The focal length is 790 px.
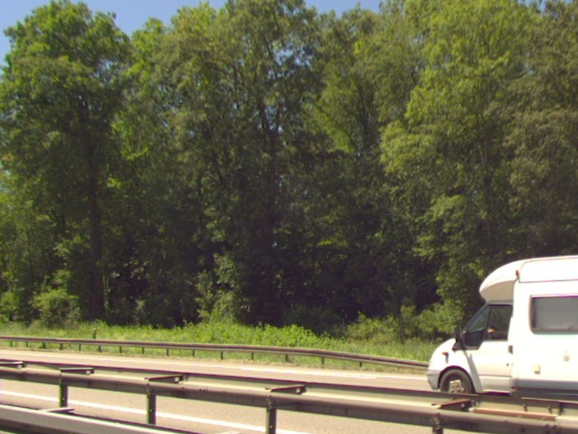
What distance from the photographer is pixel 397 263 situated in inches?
2060

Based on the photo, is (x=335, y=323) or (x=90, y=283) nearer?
(x=335, y=323)

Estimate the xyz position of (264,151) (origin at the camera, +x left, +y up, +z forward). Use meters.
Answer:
(1.53, 4.05, 51.92)

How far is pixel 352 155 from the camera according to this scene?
63.4 m

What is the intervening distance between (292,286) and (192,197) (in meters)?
10.4

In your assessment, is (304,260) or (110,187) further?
(110,187)

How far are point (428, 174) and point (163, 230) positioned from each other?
105ft

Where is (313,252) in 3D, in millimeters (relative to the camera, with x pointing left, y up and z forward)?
(-1636, -2346, 53105)

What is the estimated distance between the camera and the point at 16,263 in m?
80.3

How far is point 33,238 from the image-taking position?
80267 mm

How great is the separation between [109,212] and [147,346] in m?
39.3

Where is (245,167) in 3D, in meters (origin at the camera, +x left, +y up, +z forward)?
(3.08, 3.39, 57.65)

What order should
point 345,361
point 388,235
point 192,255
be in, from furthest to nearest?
point 192,255 → point 388,235 → point 345,361

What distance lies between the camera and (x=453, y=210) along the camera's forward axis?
46569 millimetres

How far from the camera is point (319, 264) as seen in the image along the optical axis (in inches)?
2422

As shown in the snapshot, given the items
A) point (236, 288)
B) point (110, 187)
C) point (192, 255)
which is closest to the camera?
point (236, 288)

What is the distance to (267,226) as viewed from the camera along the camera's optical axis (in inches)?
2164

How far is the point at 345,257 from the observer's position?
57.9 meters

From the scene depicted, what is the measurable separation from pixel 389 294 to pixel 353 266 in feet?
11.1

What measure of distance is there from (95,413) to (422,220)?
3817cm

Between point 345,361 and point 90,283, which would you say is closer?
point 345,361

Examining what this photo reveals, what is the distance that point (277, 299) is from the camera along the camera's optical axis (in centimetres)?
5460

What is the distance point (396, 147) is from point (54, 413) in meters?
37.7
